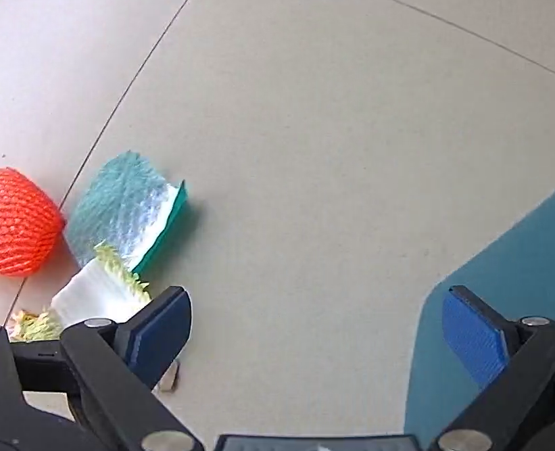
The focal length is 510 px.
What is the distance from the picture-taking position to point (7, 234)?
0.384 metres

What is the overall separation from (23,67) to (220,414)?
1.368 ft

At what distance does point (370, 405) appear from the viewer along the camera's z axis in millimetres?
426

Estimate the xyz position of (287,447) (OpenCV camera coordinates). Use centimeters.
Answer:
(0.1, 3.0, 6.3)

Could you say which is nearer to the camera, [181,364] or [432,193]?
[181,364]

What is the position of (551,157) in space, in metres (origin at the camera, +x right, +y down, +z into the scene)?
(0.336, -0.078, 0.553)

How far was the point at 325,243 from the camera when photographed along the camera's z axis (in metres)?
0.475

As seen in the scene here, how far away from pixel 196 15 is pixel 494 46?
0.394 metres

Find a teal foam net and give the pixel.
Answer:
[126,207]

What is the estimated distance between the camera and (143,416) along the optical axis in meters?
0.072

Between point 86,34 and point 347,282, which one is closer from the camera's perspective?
point 347,282

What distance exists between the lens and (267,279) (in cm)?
45.6

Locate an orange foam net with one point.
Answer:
[7, 222]

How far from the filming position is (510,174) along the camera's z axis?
1.750 feet

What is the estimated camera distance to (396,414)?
42.4cm

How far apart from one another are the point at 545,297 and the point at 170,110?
40.2cm

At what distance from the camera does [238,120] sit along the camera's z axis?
0.509 meters

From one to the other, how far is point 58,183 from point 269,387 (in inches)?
10.75

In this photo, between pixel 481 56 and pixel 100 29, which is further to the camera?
pixel 481 56
